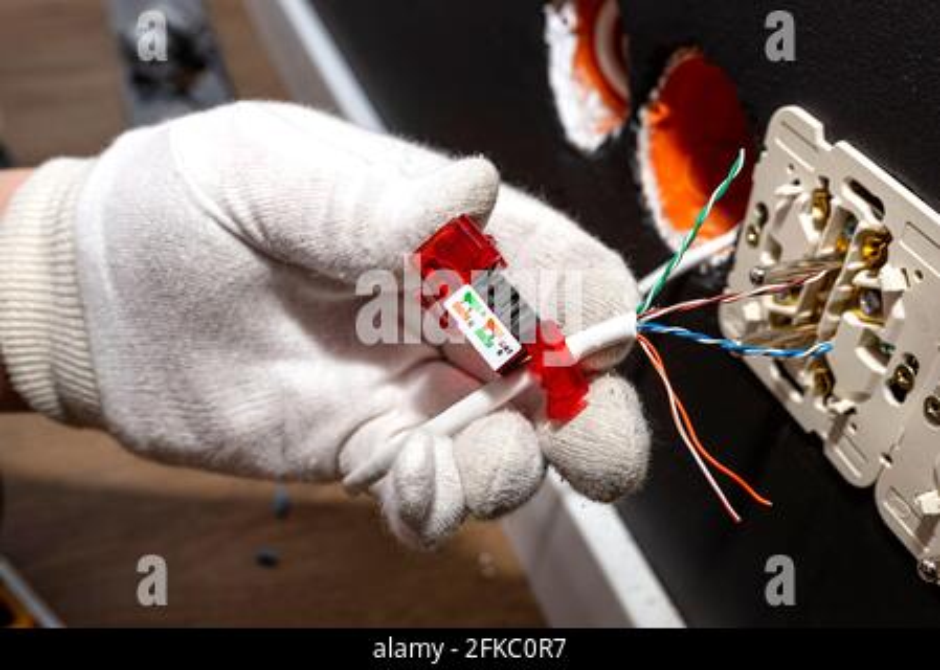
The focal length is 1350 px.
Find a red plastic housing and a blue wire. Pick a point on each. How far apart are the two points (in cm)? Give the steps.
Red plastic housing: pixel (549, 338), depth ≈ 29.9 cm
Blue wire: pixel (733, 344), depth ≈ 31.3 cm
Offset in the image plane ≈ 4.4 cm
Depth offset = 31.3 - 29.9 = 1.4 cm
Total distance = sqrt(offset in the image plane^2 + depth offset^2) = sqrt(4.4^2 + 1.4^2) = 4.6 cm
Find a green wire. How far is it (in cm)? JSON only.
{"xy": [691, 233], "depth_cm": 31.1}
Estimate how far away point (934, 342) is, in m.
0.29
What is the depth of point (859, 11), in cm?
29.2
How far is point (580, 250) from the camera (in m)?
0.32
